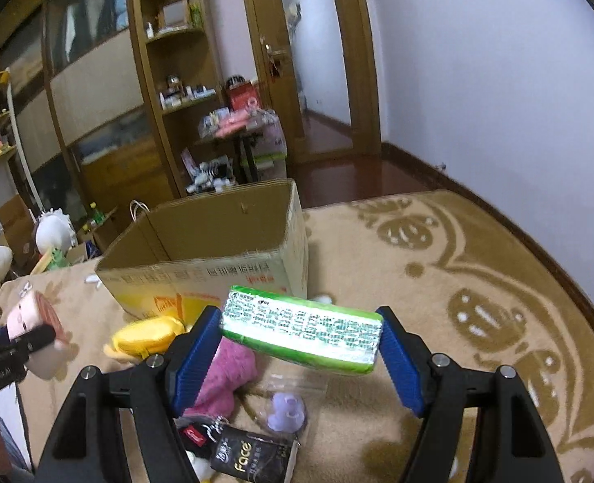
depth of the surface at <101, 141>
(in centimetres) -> 110.5
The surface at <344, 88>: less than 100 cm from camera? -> no
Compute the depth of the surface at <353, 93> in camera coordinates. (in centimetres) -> 169.0
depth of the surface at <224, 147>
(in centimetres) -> 144.0
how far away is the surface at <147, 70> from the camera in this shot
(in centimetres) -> 88.8
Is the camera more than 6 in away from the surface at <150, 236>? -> yes
